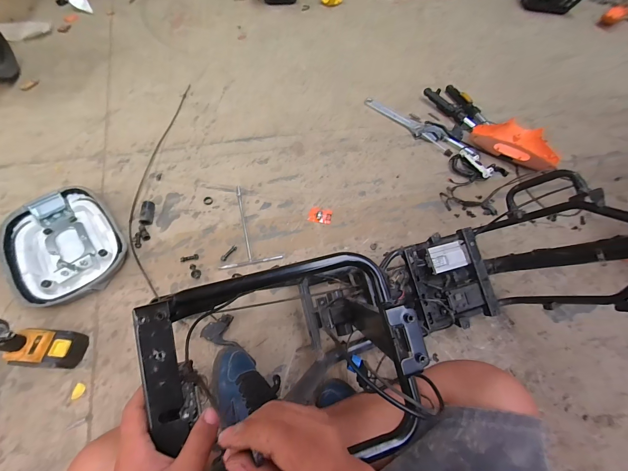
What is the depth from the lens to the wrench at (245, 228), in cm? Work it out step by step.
Opposite edges: (238, 185), (238, 267)
Actual size across the line of sight ~ 26.1 cm
Apparent size = 267 - 185 = 82 px
Focal length ~ 270 px
Depth = focal length * actual size / apparent size = 270 * 26.1 / 82 = 85.9 cm
